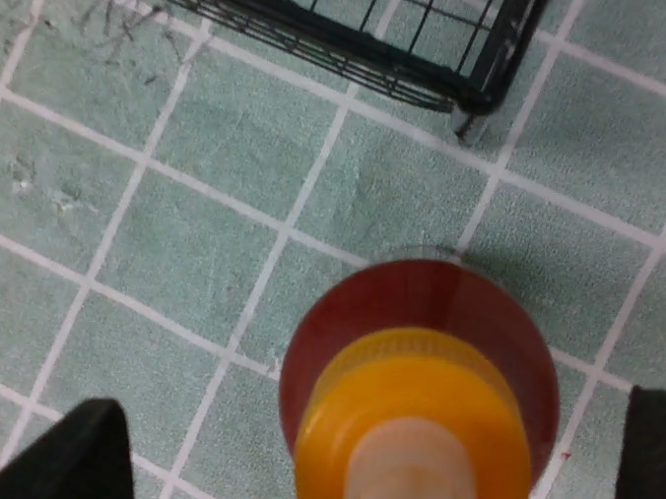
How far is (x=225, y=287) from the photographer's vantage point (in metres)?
0.27

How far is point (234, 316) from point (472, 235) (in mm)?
74

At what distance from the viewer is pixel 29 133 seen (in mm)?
271

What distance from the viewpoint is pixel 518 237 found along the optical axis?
0.26m

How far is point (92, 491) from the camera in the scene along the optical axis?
0.338ft

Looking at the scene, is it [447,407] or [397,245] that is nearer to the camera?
[447,407]

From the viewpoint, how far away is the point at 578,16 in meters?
0.26

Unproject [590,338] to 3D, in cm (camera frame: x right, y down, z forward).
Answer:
(7.4, 2.6, 25.8)

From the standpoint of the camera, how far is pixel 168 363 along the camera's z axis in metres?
0.27

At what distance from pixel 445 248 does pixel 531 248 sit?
0.081ft

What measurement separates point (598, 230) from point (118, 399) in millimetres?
151

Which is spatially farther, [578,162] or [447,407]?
[578,162]

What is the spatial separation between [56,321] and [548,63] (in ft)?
0.54

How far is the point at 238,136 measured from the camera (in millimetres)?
265

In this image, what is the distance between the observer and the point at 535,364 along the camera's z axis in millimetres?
162

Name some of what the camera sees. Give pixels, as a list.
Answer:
- red sauce bottle [423,301]

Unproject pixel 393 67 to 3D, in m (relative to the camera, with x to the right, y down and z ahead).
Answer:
(0.009, -0.028, 0.138)
